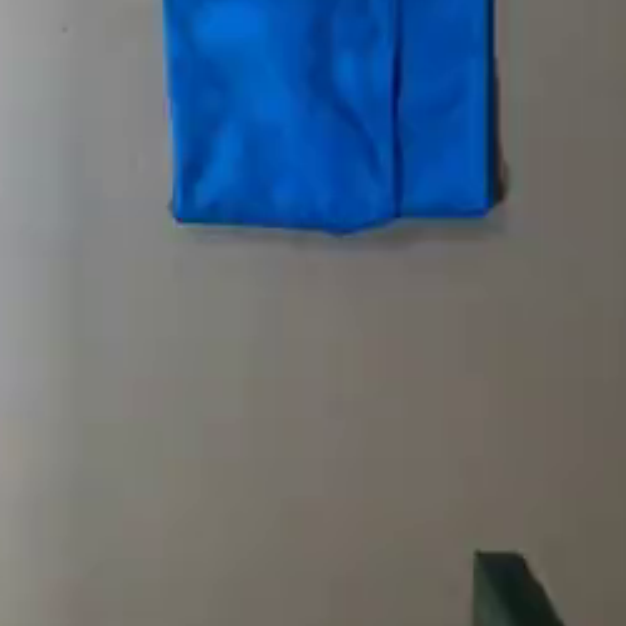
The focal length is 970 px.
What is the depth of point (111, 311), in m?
0.545
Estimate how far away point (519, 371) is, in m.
0.541
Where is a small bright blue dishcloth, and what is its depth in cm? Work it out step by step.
Location: (329, 61)
Opposite edges: (165, 50), (491, 39)
Span in the image = √((491 - 165)² + (50 - 39)²) = 326 px
Physical span ≈ 16.9 cm
Depth = focal length · physical span / span in the image = 970 · 16.9 / 326 = 50.3 cm
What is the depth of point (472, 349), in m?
0.540
